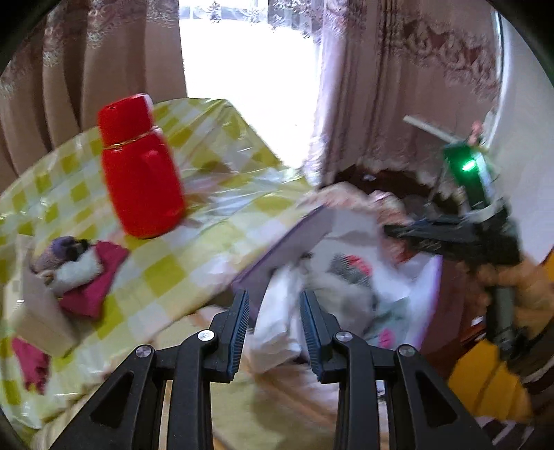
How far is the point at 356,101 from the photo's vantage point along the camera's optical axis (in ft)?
3.700

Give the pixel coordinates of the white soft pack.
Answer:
(277, 312)

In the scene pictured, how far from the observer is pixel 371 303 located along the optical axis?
308 mm

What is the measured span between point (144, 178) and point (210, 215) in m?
0.138

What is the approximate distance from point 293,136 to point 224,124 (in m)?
0.942

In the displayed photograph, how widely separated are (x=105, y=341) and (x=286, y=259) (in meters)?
0.304

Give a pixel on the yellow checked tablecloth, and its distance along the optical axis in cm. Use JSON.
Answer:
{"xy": [215, 222], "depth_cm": 35.1}

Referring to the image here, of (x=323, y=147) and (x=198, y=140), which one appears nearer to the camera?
(x=198, y=140)

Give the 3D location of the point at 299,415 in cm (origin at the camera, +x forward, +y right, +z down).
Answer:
(10.9, 1.8, 12.2)

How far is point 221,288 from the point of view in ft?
0.900

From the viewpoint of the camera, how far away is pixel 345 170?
1.615 m

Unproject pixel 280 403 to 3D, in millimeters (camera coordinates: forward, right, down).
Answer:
(119, 5, 117)

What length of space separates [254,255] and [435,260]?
33.2cm

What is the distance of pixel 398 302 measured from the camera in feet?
1.029

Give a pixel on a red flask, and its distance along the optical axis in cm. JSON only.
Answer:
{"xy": [142, 166], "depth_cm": 24.3}

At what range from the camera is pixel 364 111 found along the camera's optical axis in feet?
4.124

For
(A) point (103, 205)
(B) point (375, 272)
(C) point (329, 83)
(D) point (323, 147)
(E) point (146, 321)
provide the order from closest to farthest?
(E) point (146, 321) < (B) point (375, 272) < (A) point (103, 205) < (C) point (329, 83) < (D) point (323, 147)

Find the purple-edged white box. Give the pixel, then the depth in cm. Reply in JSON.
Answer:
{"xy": [287, 242], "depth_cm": 33.0}

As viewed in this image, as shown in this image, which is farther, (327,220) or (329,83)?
(329,83)

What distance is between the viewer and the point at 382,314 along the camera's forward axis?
0.996 ft

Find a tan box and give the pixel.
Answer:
(38, 312)

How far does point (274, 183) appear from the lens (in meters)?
0.426
